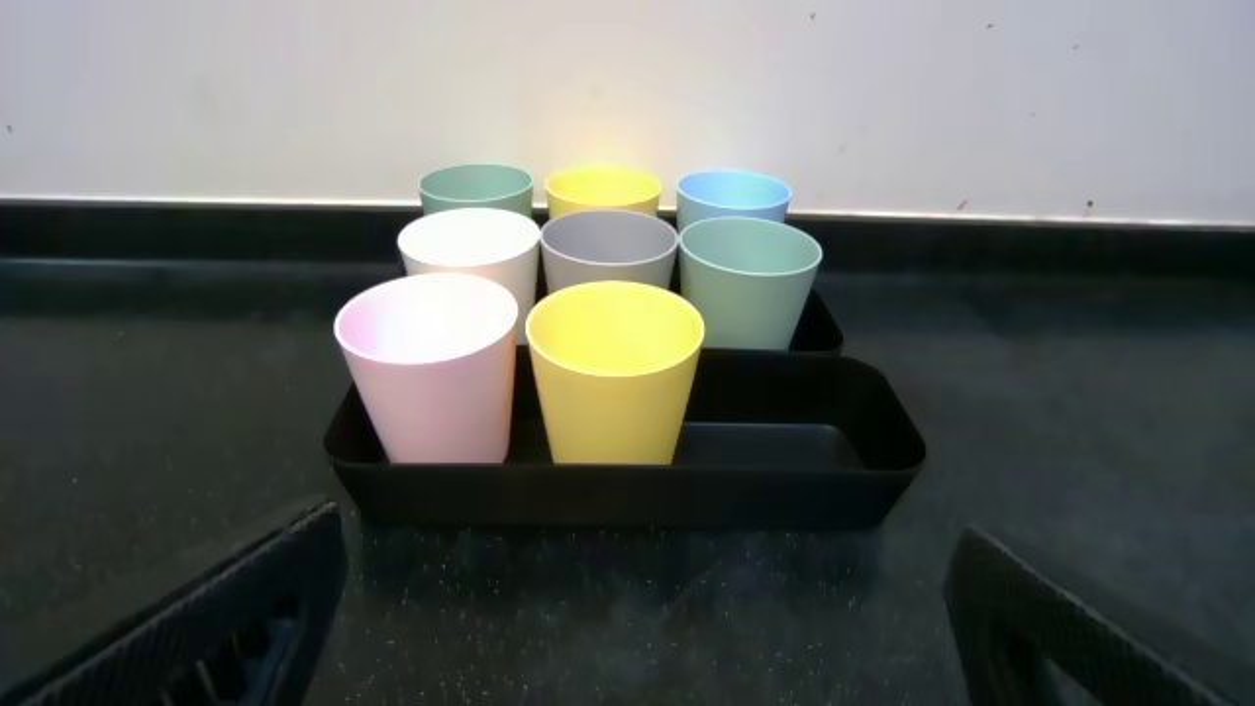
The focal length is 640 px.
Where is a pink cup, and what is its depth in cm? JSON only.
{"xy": [426, 367], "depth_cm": 24.1}
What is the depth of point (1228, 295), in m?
0.498
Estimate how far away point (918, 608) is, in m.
0.259
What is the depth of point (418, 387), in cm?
24.7
